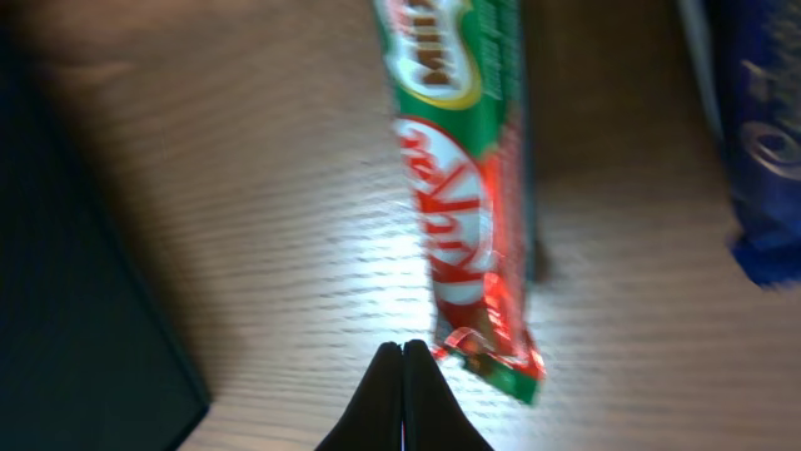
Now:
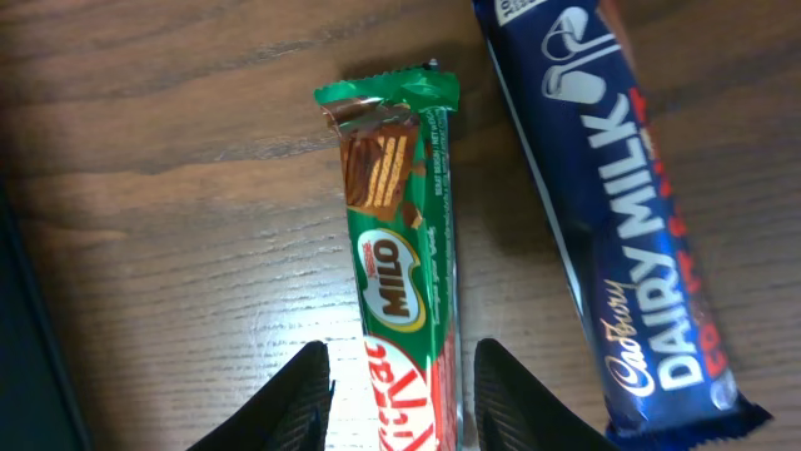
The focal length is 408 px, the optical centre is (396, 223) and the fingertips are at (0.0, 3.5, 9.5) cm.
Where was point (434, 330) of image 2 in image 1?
[492, 106]
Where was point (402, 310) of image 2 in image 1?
[448, 79]
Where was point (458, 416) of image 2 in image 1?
[525, 241]
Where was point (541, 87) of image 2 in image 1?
out of view
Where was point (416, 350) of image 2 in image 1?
[468, 135]
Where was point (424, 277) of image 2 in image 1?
[478, 27]
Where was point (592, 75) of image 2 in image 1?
out of view
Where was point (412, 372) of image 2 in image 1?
[463, 166]
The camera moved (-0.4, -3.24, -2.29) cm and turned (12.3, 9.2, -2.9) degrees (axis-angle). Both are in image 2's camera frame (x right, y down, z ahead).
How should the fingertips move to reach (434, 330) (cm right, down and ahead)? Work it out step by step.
In image 1: (492, 106)
Lens distortion: small
With the camera's turn undone = (492, 106) rotated by (-12.3, -9.2, 2.9) degrees = (426, 201)
Parallax in y = 201 - 330 = -129 px
Pixels from centre = 201 - 223 = -22 px
Depth = (focal length · move down - pixels from centre · move ahead) / parallax = (408 · (-3.24) - (-22) · (-2.29)) / (-129) = (-1321.92 - 50.38) / (-129) = -1372.3 / (-129) = 10.6 cm
Right of the camera = (x - centre x) · depth / focal length = (434 - 396) · 10.6 / 408 = 1.0 cm
Down from the camera = (y - centre y) · depth / focal length = (330 - 223) · 10.6 / 408 = 2.8 cm
Offset = (right, down, depth) - fingertips = (1.0, 2.8, 10.6) - (0.0, 3.5, 9.5) = (1.0, -0.7, 1.1) cm
Is that point where the fingertips would close? maybe
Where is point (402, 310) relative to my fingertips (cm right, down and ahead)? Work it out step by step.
In image 1: (448, 79)
Lens distortion: small
With the camera's turn undone = (448, 79) rotated by (-12.3, -9.2, 2.9) degrees = (386, 174)
Parallax in y = 174 - 310 = -136 px
Pixels from centre = 174 - 223 = -49 px
Depth = (focal length · move down - pixels from centre · move ahead) / parallax = (408 · (-3.24) - (-49) · (-2.29)) / (-136) = (-1321.92 - 112.21) / (-136) = -1434.13 / (-136) = 10.5 cm
Right of the camera = (x - centre x) · depth / focal length = (402 - 396) · 10.5 / 408 = 0.2 cm
Down from the camera = (y - centre y) · depth / focal length = (310 - 223) · 10.5 / 408 = 2.2 cm
Offset = (right, down, depth) - fingertips = (0.2, 2.2, 10.5) - (0.0, 3.5, 9.5) = (0.2, -1.3, 1.0) cm
Is that point where the fingertips would close? maybe
